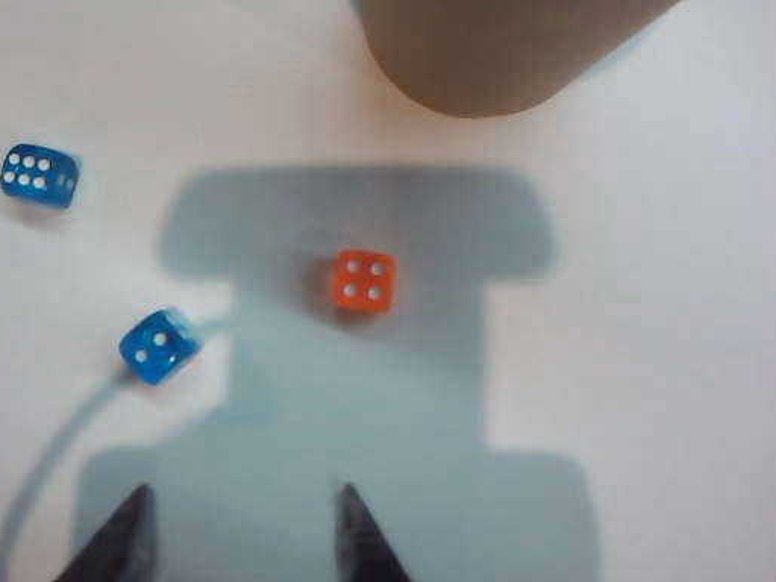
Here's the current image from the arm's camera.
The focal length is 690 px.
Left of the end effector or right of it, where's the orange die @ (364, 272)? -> Right, no doubt.
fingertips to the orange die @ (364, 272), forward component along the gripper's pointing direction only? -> Something like 4.9 cm.
